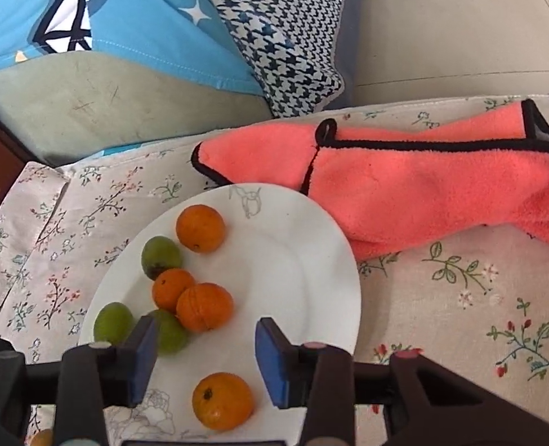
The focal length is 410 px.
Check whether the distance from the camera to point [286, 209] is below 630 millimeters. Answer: Yes.
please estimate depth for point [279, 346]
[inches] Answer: 4.1 inches.
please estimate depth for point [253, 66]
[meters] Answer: 0.405 meters.
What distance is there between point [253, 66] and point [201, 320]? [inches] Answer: 10.9 inches.
